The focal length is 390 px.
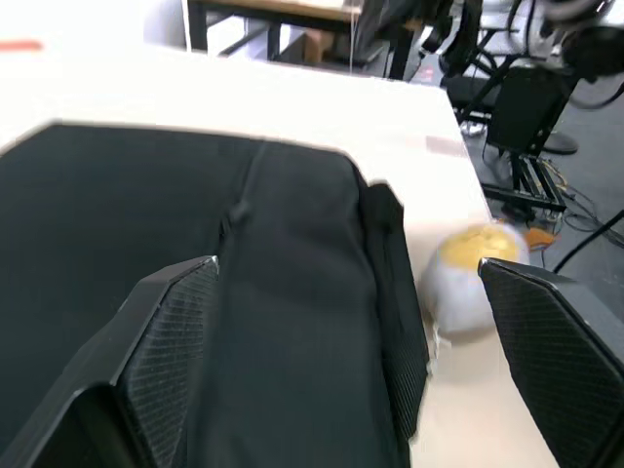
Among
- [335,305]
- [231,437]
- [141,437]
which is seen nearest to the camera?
[141,437]

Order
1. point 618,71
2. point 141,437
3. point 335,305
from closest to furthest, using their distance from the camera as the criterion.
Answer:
point 141,437 → point 335,305 → point 618,71

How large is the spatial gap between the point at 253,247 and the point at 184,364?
155 millimetres

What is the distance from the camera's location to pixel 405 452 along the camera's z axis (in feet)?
0.530

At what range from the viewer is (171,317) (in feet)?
0.240

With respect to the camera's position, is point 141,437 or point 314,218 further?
point 314,218

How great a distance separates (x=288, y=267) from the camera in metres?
0.219

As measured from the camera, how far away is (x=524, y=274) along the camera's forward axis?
3.31 inches

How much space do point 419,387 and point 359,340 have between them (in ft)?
0.114

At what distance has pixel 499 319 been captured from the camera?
93mm

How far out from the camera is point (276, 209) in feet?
0.877

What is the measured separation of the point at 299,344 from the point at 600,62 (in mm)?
357

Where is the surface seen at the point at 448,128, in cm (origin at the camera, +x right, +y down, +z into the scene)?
(18.4, -14.1, 51.2)

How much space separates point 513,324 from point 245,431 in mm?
110

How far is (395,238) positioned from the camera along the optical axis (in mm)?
259

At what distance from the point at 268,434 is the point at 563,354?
11.6 centimetres

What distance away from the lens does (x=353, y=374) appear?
0.173 m

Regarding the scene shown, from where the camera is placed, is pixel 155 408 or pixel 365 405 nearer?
pixel 155 408

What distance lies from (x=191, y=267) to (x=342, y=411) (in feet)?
0.348

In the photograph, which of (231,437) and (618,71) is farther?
(618,71)

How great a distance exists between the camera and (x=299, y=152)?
346mm

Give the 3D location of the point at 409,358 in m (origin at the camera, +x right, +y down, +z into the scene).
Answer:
(0.048, 0.061, 0.187)

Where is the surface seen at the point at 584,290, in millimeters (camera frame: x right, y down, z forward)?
(54, 11, 75)
